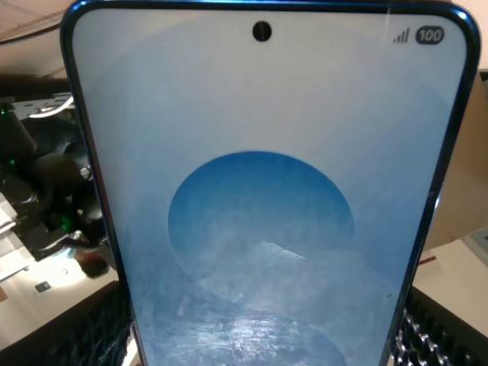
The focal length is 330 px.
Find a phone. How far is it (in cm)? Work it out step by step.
Pixel: (269, 110)
Opposite edges: (96, 182), (440, 184)
Span in the image = √((440 − 96)² + (184 − 182)²) = 344 px
Actual span ≈ 7.9 cm
Distance = focal length × actual span ÷ span in the image = 330 × 7.9 ÷ 344 = 7.6 cm
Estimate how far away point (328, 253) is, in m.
0.084
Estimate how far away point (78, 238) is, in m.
0.413
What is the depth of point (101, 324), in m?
0.077
